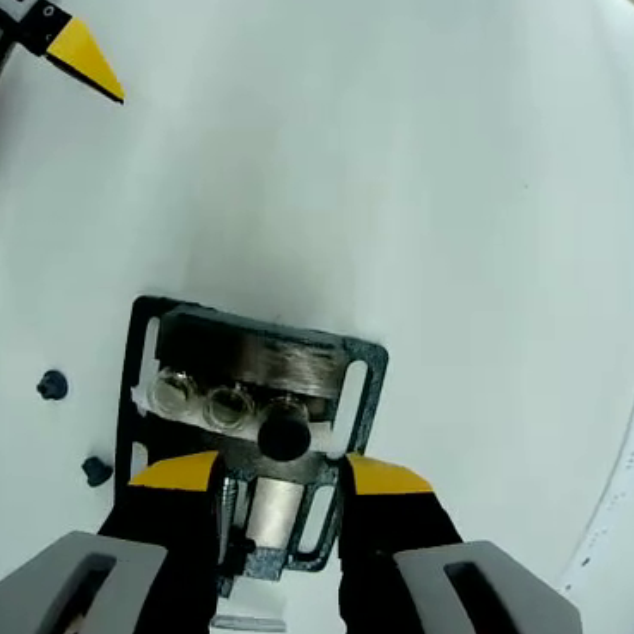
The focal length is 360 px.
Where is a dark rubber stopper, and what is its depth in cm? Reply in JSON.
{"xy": [282, 433], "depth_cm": 12.2}
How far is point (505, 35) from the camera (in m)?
0.186
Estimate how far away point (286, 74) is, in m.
0.190
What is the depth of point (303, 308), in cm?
18.8
